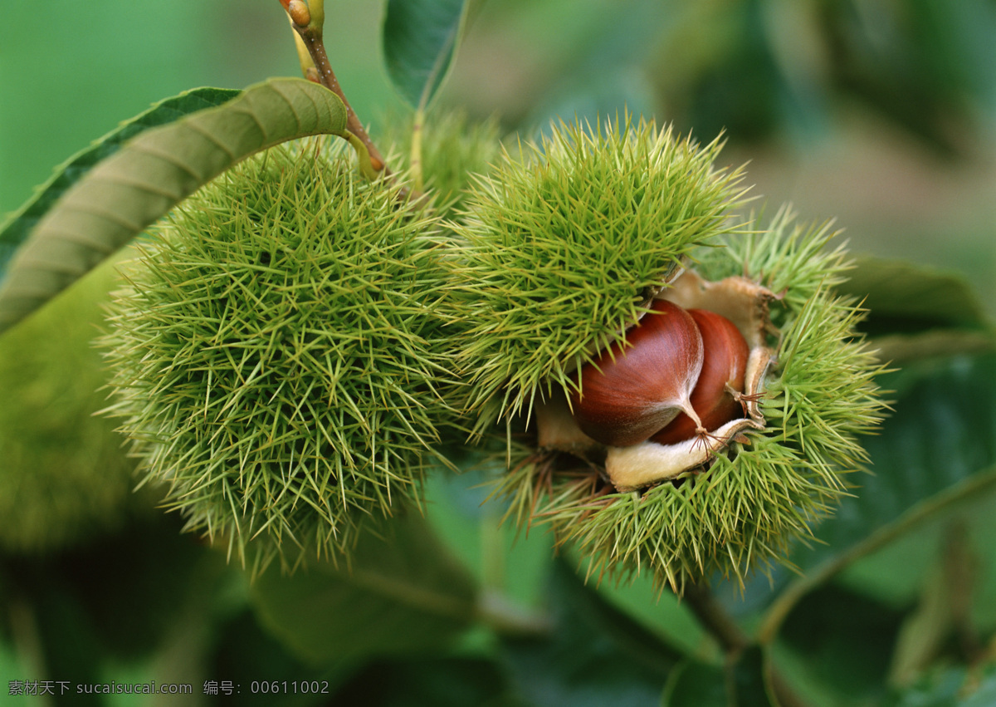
At what distance from the camera does the leaf in shadow at column 372, row 597 appear?
Answer: That's 235 mm.
What's the depth of the brown chestnut nut at column 641, row 379 in this frame?
Answer: About 166 mm.
I need to know: is the thorn cluster at column 285, row 355 over 300 mm from the camera? (yes/no)
Answer: No.
